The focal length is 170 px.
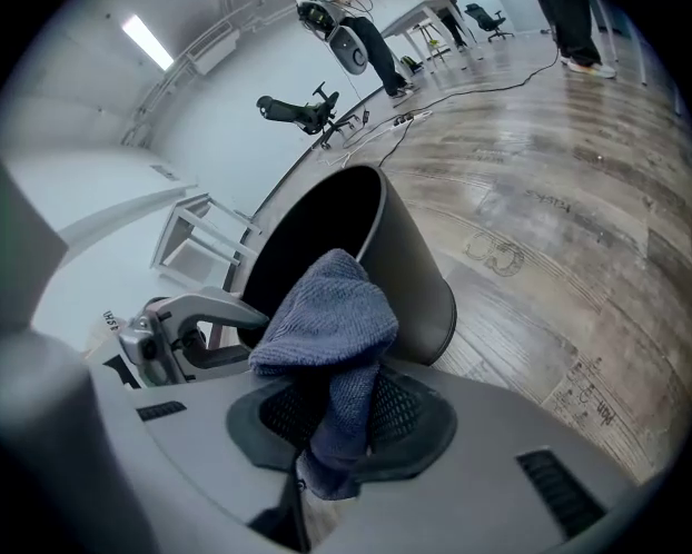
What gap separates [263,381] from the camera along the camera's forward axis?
66 mm

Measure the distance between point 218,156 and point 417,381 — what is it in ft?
13.002

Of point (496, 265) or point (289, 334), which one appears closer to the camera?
point (289, 334)

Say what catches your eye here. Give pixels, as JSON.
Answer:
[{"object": "bin", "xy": [408, 279]}, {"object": "cloth", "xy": [325, 318]}]

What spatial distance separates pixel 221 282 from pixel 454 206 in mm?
2065

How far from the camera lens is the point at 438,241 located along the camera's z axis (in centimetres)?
33.4

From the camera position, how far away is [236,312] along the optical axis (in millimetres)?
150

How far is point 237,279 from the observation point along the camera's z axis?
62.83 inches

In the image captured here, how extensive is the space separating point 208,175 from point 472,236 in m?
3.980

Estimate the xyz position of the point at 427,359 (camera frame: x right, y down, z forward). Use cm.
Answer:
(12.1, 12.3, 22.1)

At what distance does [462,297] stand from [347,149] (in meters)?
1.429

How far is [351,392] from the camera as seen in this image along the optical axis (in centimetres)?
8.2

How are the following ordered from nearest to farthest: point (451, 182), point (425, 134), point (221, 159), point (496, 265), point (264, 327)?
point (264, 327) → point (496, 265) → point (451, 182) → point (425, 134) → point (221, 159)

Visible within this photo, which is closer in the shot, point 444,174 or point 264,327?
point 264,327

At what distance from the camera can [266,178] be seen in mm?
2908

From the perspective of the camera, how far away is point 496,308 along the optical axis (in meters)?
0.211

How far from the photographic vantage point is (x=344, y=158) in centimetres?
109.1

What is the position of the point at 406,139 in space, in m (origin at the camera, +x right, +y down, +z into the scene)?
(0.291, -0.655, 0.643)
